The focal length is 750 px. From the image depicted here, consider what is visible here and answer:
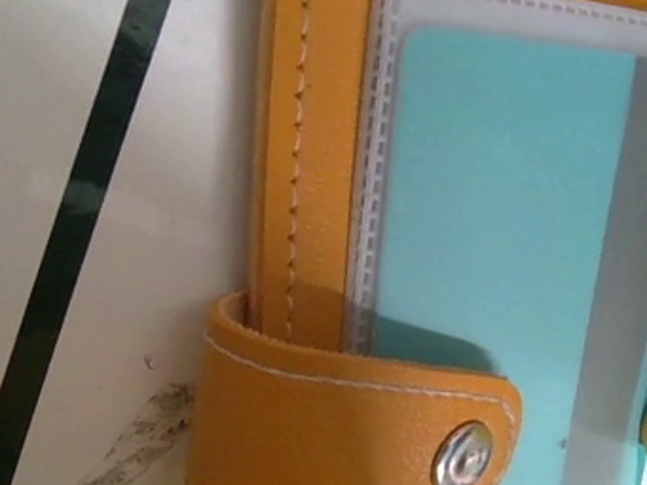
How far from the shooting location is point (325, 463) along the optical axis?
0.078 m

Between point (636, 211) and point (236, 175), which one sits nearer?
point (236, 175)

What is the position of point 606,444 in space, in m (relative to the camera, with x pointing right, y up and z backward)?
(0.042, -0.030, -0.109)

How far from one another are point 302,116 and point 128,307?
2.7 centimetres

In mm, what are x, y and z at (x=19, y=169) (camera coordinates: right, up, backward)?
(-28, 7, -71)

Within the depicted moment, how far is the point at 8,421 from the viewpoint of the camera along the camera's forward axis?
0.241 feet

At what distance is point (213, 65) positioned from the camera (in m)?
0.079

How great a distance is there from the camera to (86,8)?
2.83 inches

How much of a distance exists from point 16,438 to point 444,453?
0.047 meters

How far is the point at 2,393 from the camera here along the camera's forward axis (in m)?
0.073

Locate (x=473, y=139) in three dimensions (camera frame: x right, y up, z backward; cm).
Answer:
(1.7, 1.2, -8.8)

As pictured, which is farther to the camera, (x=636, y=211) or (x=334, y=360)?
(x=636, y=211)

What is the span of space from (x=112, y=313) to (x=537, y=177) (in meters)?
0.053

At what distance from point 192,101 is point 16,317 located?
0.028m

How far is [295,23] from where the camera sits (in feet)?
0.255

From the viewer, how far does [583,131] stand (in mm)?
95

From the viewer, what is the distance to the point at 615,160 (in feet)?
0.324

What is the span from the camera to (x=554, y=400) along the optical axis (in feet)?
0.332

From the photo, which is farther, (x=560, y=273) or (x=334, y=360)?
(x=560, y=273)

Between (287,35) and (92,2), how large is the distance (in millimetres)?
19

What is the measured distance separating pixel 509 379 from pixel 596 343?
0.019 meters
